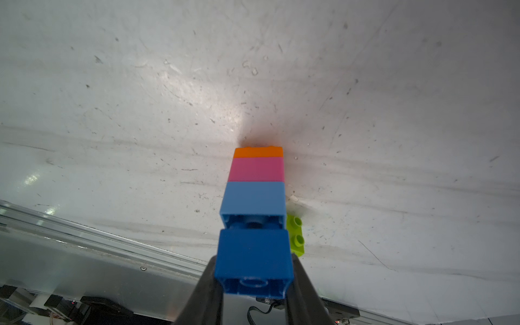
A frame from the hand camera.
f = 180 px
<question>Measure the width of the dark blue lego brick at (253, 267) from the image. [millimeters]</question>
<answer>31 mm</answer>
